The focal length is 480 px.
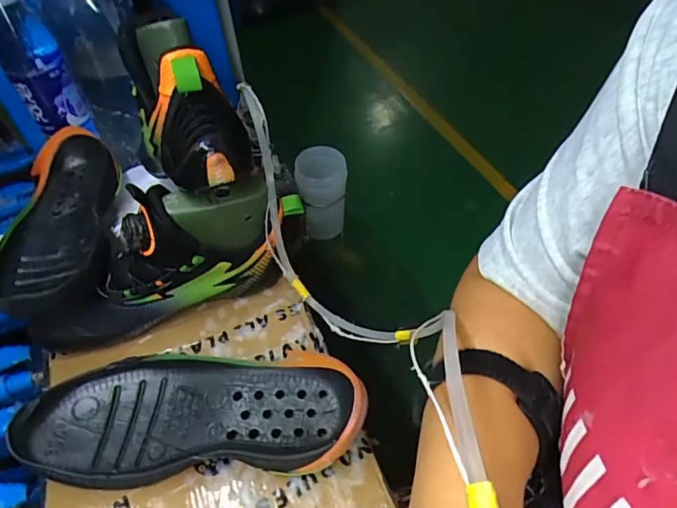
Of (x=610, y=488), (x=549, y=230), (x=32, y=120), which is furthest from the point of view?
(x=32, y=120)

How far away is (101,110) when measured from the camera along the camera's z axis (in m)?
0.55

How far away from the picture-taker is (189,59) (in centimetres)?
31.4

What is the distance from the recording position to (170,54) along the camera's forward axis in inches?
12.29

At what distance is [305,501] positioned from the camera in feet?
1.12

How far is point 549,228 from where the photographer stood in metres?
0.26

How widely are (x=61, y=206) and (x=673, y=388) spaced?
1.694 feet

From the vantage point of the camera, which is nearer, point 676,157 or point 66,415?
point 676,157

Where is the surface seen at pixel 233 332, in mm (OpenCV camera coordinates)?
(-96, 72, 442)

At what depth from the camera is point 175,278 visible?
1.335 feet

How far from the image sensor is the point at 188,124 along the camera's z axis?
1.092ft

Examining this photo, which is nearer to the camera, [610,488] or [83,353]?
[610,488]

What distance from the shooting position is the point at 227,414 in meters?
0.36

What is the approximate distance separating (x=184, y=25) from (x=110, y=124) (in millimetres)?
284

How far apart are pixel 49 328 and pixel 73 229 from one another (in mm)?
101

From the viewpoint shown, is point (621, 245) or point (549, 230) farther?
point (549, 230)

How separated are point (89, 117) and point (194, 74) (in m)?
0.34

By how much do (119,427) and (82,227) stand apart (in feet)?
0.64

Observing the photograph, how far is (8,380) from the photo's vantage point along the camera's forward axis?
1.513 feet

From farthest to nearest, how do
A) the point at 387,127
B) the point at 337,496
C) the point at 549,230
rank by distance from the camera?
the point at 387,127, the point at 337,496, the point at 549,230

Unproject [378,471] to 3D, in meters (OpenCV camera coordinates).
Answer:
(0.029, 0.159, 0.351)

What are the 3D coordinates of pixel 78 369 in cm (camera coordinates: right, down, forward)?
(-23.3, 10.3, 43.0)

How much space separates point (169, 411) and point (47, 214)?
24.9 cm
